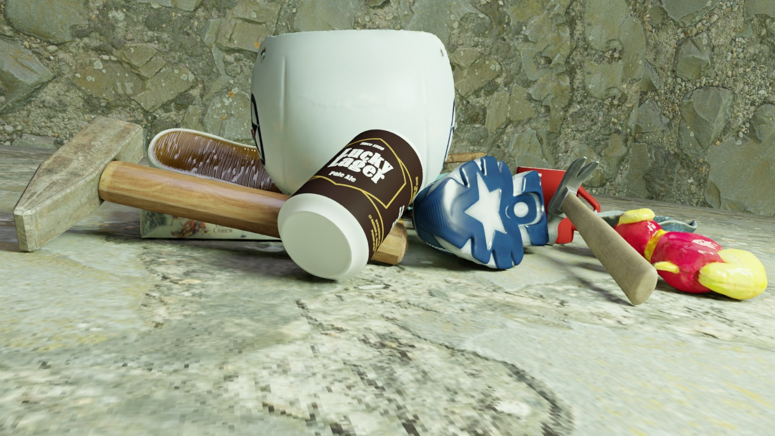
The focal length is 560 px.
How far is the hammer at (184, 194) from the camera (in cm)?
46.7
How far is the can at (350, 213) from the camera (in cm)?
42.6
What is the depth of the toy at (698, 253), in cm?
50.5
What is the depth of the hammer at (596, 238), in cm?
56.2
